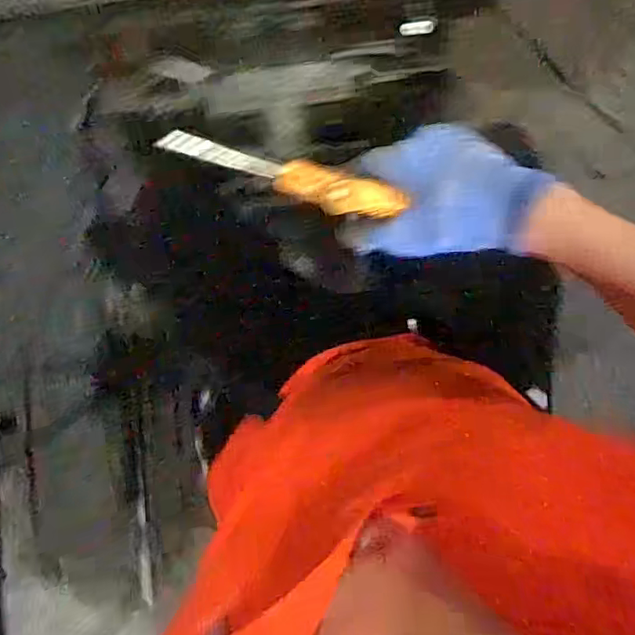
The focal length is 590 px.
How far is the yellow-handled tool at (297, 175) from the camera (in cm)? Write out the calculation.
Edges: (157, 140), (401, 210)
True size across the view ≈ 16.0 cm
Apparent size = √((401 - 157)² + (210 - 140)²) = 254 px
Distance from the camera = focal length · true size / apparent size = 590 · 16.0 / 254 = 37.2 cm
